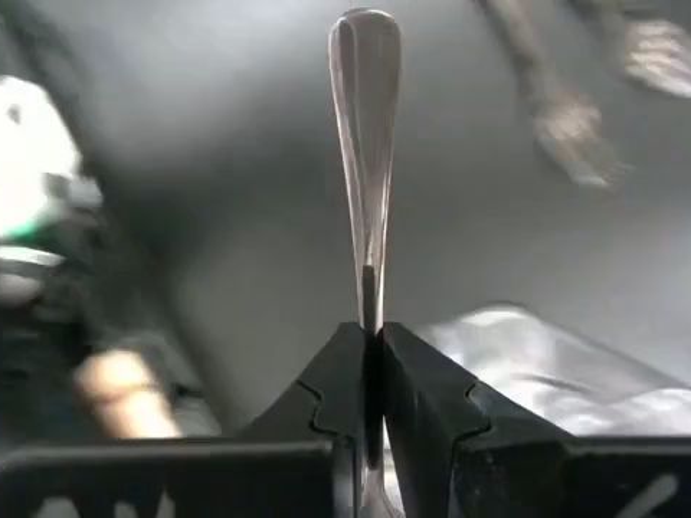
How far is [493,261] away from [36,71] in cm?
22.2

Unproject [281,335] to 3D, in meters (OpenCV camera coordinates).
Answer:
(-0.033, 0.039, 0.235)

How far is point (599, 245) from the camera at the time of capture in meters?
0.261

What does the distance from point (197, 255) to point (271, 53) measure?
0.095 meters

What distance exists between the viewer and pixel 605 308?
10.81 inches

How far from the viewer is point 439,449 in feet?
0.208

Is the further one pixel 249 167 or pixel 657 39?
pixel 657 39

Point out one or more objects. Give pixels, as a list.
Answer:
- dark utensil [363, 130]

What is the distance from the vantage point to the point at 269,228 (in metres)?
0.219

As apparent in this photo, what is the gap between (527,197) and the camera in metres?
0.244

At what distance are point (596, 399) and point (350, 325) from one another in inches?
9.88

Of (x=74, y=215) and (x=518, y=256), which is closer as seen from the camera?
(x=74, y=215)

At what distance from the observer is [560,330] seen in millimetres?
272

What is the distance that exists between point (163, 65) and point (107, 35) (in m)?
0.024

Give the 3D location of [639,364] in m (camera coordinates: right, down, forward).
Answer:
(0.182, 0.066, 0.292)

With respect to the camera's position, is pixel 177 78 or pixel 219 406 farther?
pixel 219 406

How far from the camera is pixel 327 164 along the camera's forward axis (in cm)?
21.6

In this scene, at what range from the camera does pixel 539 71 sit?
0.739 ft
